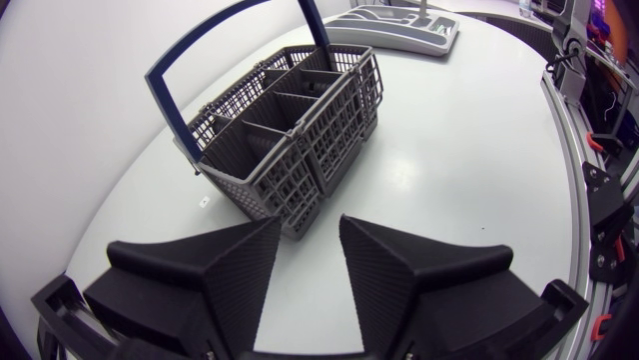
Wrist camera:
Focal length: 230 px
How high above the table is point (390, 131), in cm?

0.0

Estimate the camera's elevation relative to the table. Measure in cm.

22.3

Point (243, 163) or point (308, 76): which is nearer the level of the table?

point (243, 163)

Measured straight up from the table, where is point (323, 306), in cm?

0.0

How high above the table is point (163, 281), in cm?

19.1

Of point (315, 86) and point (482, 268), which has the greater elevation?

point (482, 268)

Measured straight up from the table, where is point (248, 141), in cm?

9.1

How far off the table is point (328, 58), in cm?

10.2

